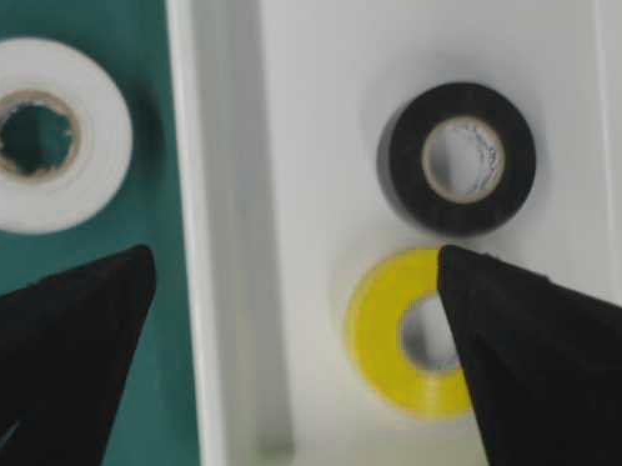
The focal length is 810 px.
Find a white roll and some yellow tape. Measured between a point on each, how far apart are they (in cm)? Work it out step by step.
White roll: pixel (11, 74), depth ≈ 31.5 cm
Yellow tape: pixel (406, 279), depth ≈ 34.3 cm
Gap in the image plane ≈ 17.7 cm
Depth gap = 34.3 − 31.5 = 2.8 cm
Distance = √(gap in the image plane² + depth gap²) = √(17.7² + 2.8²) = 17.9 cm
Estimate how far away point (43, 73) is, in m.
0.32
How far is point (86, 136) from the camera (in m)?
0.32
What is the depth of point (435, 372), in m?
0.35
